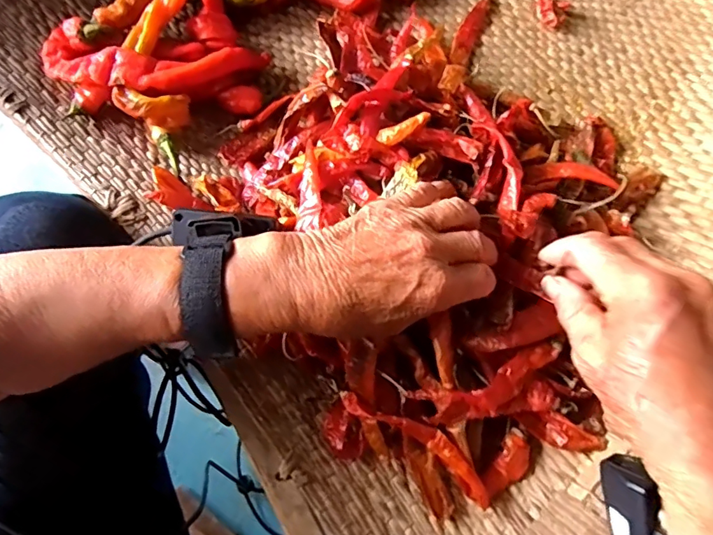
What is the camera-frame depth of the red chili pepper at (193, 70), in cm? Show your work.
Opposite edges: (141, 92), (262, 53)
Physical span parallel to the image plane ≈ 10.5 cm
Span in the image = √((262 − 141)² + (92 − 53)²) = 127 px
Focal length ≈ 480 px
Depth = focal length × physical span / span in the image = 480 × 10.5 / 127 = 39.7 cm
